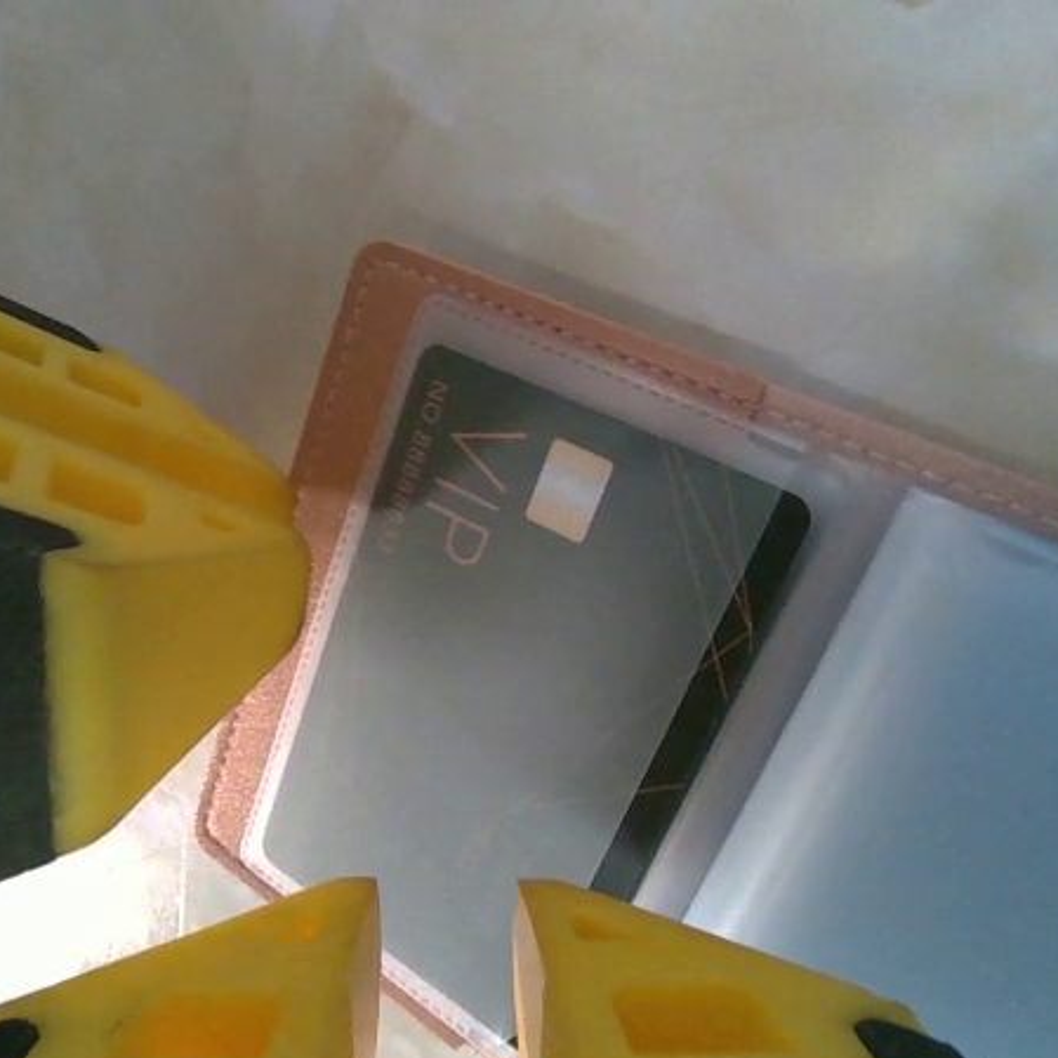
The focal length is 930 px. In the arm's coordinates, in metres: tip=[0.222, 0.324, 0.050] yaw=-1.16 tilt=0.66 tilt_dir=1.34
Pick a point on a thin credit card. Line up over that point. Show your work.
Thin credit card: at (566, 578)
Going straight down, the gripper lands at: (568, 837)
Offset right in the picture ≈ 0.000 m
Offset up in the picture ≈ 0.033 m
Picture right, in the arm's axes = (cos(yaw), sin(yaw)) = (cos(-1.16), sin(-1.16)) = (0.399, -0.917)
Picture up, in the arm's axes = (-sin(yaw), cos(yaw)) = (0.917, 0.399)
Move = offset right × picture right + offset up × picture up = 0.000 × (0.399, -0.917) + 0.033 × (0.917, 0.399) = (0.030, 0.013) m
Target = tip + move = (0.222, 0.324) + (0.030, 0.013) = (0.252, 0.337) m
Length of the move = √(0.030² + 0.013²) = 0.033 m
Lined up to begin with (within 0.02 m)? 0.033 ≥ 0.02, so no
